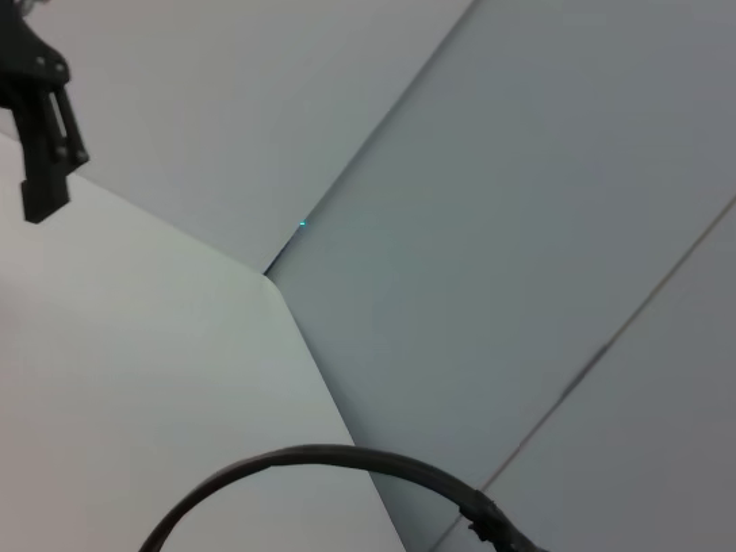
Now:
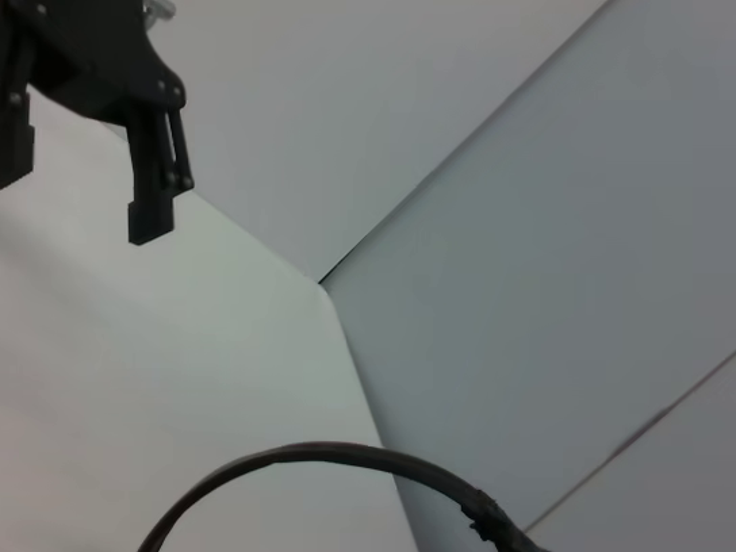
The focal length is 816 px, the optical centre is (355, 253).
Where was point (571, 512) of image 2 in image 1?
[531, 458]
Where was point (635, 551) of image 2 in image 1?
[594, 485]
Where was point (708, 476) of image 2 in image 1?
[653, 403]
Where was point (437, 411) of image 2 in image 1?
[394, 383]
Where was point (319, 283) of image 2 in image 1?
[265, 274]
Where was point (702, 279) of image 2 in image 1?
[627, 216]
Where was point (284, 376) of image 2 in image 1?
[237, 369]
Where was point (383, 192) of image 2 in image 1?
[316, 178]
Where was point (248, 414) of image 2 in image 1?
[202, 409]
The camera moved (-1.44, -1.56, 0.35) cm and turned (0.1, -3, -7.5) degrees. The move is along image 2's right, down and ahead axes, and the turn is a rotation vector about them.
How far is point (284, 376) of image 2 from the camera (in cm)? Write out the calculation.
Same point in image 1: (237, 369)
Lens distortion: small
Corrected for the turn = (237, 369) rotated by (-0.1, 3, 7.5) degrees = (266, 356)
Shift in y = 356 - 376 = -20 px
Pixels from centre = 356 - 253 = 103 px
Depth = (focal length × move down - pixels from centre × move ahead) / shift = (816 × (-1.56) - 103 × 0.35) / (-20) = (-1272.96 - 36.05) / (-20) = -1309.01 / (-20) = 65.5 cm
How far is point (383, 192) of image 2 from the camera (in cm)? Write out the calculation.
Same point in image 1: (316, 178)
Lens distortion: small
Corrected for the turn = (316, 178) rotated by (-0.1, 3, 7.5) degrees = (369, 178)
Shift in x = 369 - 383 = -14 px
Pixels from centre = 369 - 355 = 14 px
Depth = (focal length × move right - pixels from centre × move ahead) / shift = (816 × (-1.44) - 14 × 0.35) / (-14) = (-1175.04 - 4.9) / (-14) = -1179.94 / (-14) = 84.3 cm
